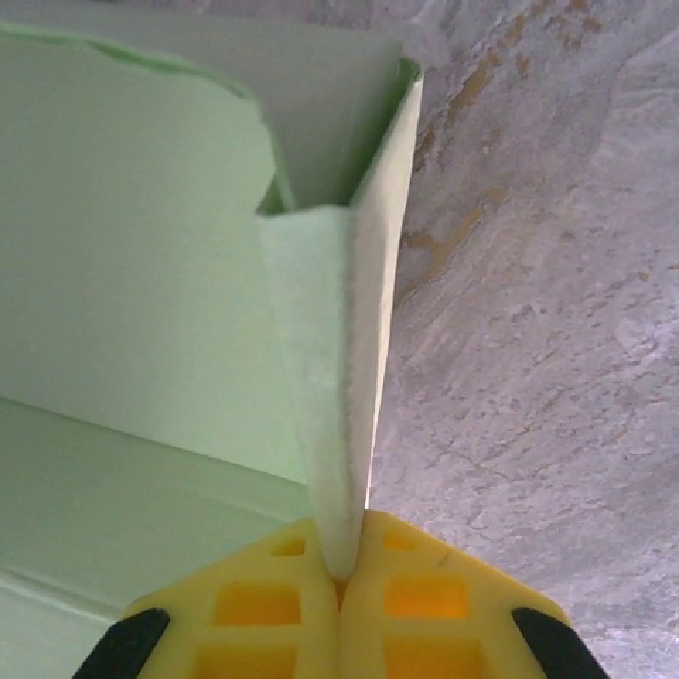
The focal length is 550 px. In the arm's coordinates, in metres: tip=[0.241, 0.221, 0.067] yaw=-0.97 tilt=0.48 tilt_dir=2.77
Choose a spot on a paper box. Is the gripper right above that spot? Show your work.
Paper box: pixel (92, 283)
Going straight down, the gripper lands at: (427, 355)
Gap right in the picture ≈ -0.078 m
Gap up in the picture ≈ 0.013 m
Picture right, in the arm's axes = (cos(yaw), sin(yaw)) = (cos(-0.97), sin(-0.97)) = (0.565, -0.825)
Picture up, in the arm's axes = (-sin(yaw), cos(yaw)) = (0.825, 0.565)
Move = gap right × picture right + gap up × picture up = -0.078 × (0.565, -0.825) + 0.013 × (0.825, 0.565) = (-0.033, 0.072) m
New position = tip + move = (0.241, 0.221) + (-0.033, 0.072) = (0.208, 0.293) m
Distance to move = √((-0.033)² + 0.072²) = 0.079 m
Lined up (within 0.02 m)? 0.079 ≥ 0.02, so no
